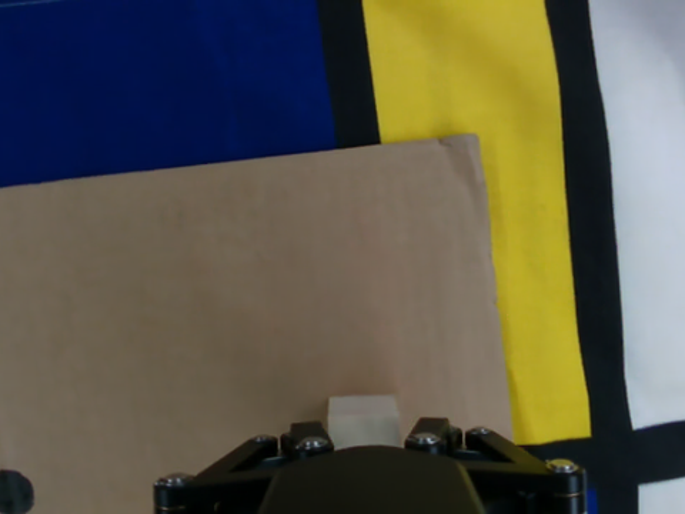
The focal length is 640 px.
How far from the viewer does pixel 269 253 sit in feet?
0.96

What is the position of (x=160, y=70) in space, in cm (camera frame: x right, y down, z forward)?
(-7.9, -8.1, 28.8)

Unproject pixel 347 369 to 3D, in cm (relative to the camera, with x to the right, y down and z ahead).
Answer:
(0.2, 5.1, 29.5)

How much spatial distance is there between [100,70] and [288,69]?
81mm

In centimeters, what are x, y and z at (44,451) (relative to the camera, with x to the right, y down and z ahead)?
(-13.3, 8.7, 29.5)

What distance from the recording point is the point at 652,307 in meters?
0.30

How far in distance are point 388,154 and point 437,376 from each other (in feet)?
0.34

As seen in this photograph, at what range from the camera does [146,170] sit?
11.40 inches

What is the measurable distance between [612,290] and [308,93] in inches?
6.57

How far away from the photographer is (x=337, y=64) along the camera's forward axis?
0.29m

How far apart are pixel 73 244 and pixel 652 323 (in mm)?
267

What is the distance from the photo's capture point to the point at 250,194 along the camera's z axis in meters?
0.29

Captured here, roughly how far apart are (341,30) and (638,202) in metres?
0.16

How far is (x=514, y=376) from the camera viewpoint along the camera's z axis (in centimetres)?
29.8

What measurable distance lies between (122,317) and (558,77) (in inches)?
8.81

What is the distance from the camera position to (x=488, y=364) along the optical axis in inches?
11.64

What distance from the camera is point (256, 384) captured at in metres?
0.29

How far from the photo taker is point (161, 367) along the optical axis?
294 mm
